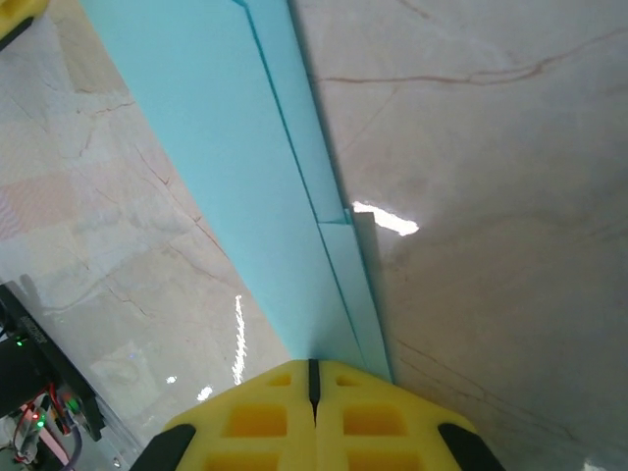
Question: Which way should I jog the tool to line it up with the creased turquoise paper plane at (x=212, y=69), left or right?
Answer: For alignment with the creased turquoise paper plane at (x=212, y=69), the direction of travel is left.

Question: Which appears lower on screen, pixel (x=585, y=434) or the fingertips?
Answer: In the picture, pixel (x=585, y=434) appears lower than the fingertips.

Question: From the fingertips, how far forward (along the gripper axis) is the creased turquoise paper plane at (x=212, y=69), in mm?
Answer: Along the gripper's pointing direction, the creased turquoise paper plane at (x=212, y=69) lies ahead of the fingertips by 16mm.

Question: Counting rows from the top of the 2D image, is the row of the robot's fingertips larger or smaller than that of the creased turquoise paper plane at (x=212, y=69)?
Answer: The row number is larger for the robot's fingertips.

